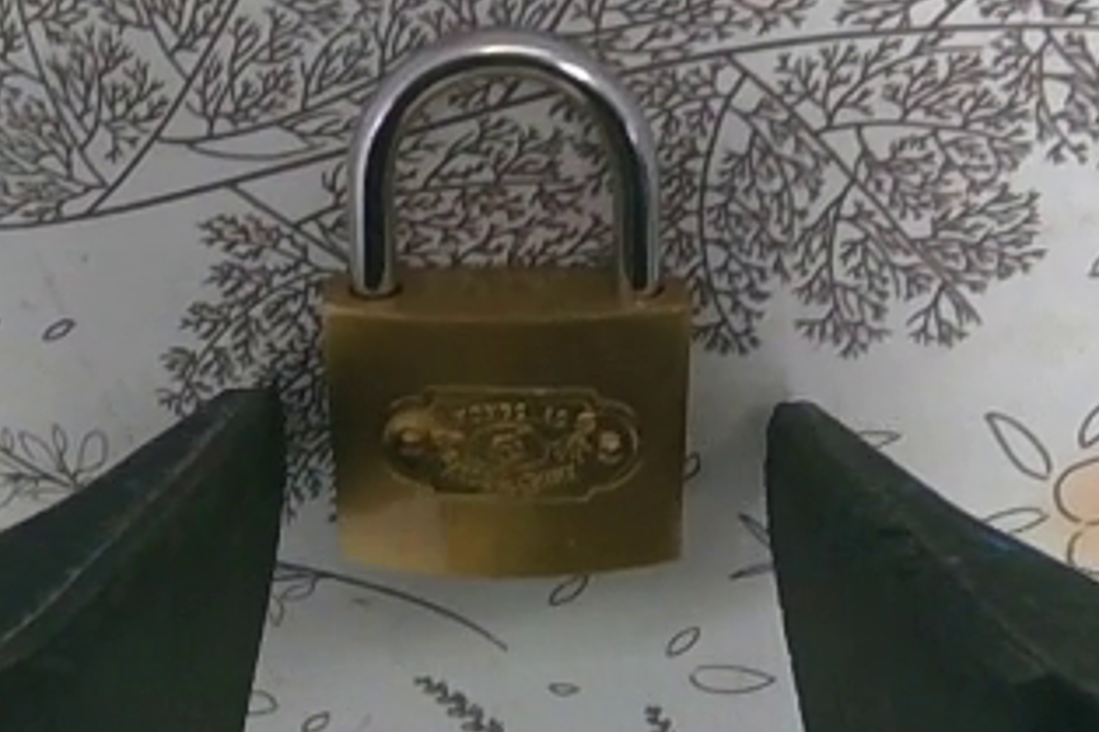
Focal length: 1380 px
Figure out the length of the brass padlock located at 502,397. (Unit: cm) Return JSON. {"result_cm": 5.7}
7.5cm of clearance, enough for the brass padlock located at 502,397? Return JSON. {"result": true}
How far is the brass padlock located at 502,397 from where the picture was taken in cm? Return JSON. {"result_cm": 14.0}
